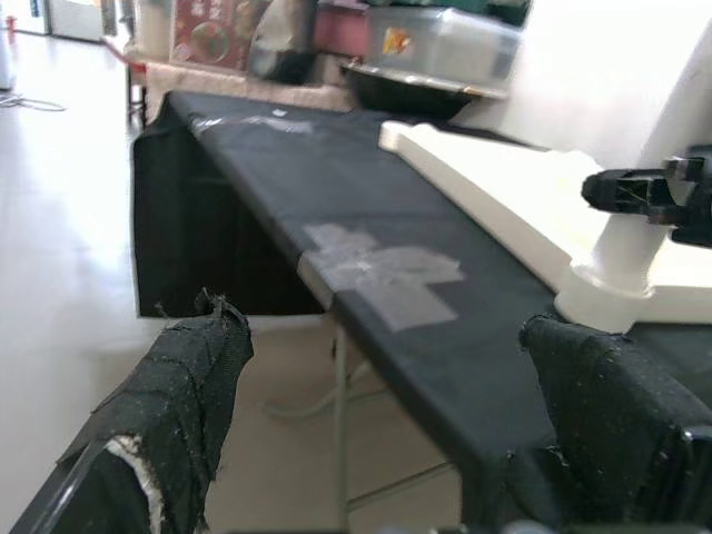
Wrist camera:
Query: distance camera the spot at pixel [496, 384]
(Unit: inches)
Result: 9.2 inches
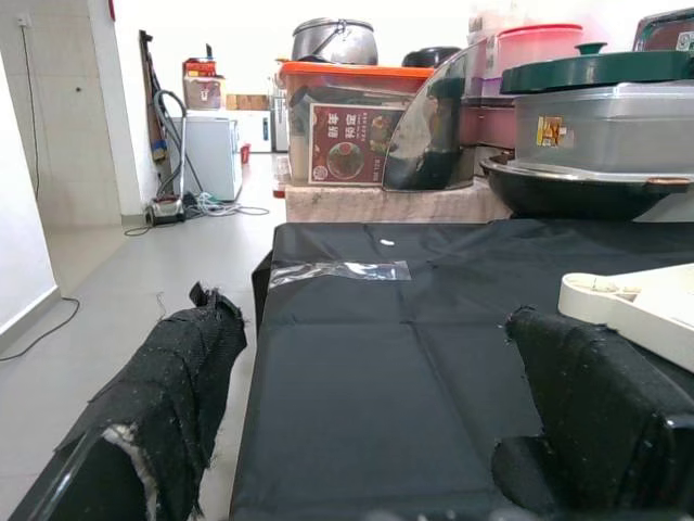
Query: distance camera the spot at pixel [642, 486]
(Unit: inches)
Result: 2.5 inches
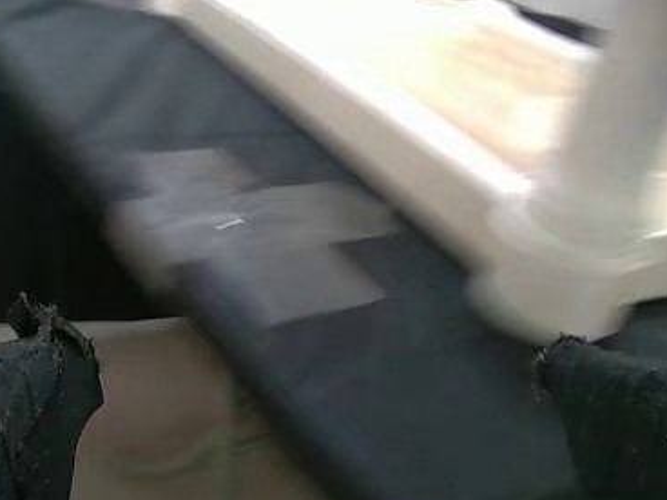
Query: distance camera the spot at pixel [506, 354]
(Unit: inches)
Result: 10.1 inches
